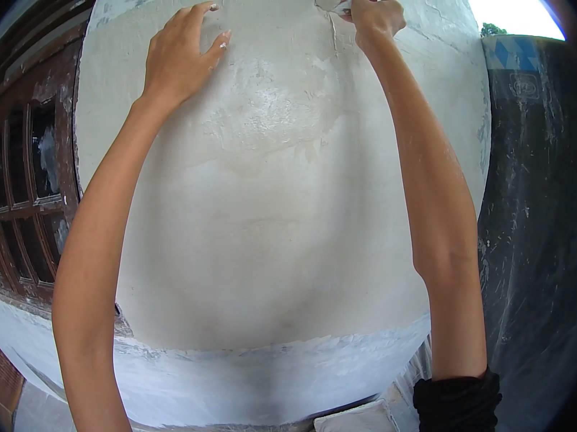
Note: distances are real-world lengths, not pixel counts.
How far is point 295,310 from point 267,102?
0.357 metres

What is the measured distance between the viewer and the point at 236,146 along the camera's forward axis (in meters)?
0.277

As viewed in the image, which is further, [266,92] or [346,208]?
[346,208]

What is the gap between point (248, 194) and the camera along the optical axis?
11.93 inches

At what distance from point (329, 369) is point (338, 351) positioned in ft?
0.327

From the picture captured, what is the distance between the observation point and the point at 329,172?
1.048 feet

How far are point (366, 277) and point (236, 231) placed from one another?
26.6 cm

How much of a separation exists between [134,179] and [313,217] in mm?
251

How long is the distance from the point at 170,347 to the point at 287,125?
1.615ft

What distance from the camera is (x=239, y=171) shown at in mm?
290

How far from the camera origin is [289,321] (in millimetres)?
406

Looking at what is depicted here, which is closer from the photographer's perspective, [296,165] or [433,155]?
[433,155]

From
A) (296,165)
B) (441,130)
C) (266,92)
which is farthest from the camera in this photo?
(296,165)

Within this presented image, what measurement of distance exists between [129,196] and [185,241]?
15.3cm

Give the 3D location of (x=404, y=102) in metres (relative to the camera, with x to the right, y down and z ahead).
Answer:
(0.112, -0.108, 0.170)

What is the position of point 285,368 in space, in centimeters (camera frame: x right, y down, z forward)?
(-0.2, 39.2, 47.1)

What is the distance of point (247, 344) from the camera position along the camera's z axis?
1.337 feet

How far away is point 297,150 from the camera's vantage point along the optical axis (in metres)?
0.298

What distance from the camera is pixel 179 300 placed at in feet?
1.088

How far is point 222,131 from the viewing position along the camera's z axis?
0.266 metres

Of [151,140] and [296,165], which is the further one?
[296,165]

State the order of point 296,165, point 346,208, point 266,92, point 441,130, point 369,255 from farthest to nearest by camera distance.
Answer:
point 369,255, point 346,208, point 296,165, point 266,92, point 441,130

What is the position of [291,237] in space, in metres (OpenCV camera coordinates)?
(0.004, 0.032, 0.341)
